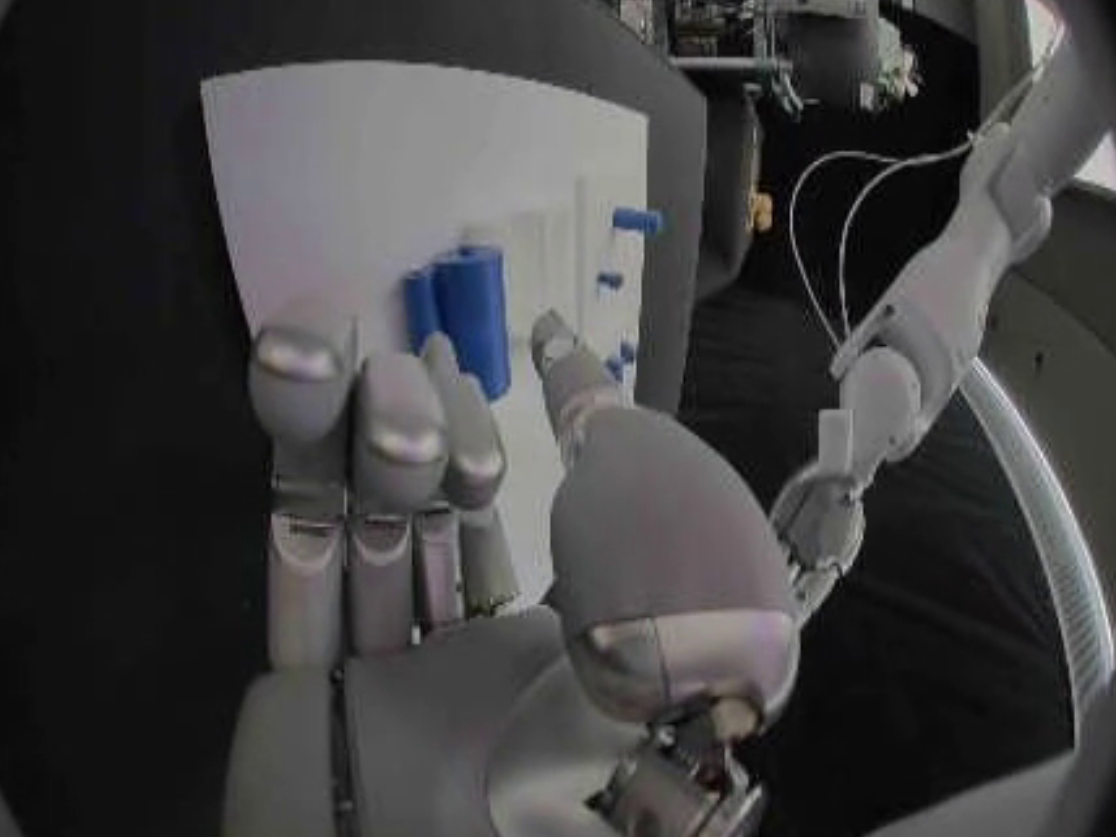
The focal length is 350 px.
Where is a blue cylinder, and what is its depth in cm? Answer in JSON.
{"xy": [468, 280], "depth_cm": 14.4}
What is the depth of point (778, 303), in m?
2.404
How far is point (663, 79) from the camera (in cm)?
33.7
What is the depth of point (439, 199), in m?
0.153
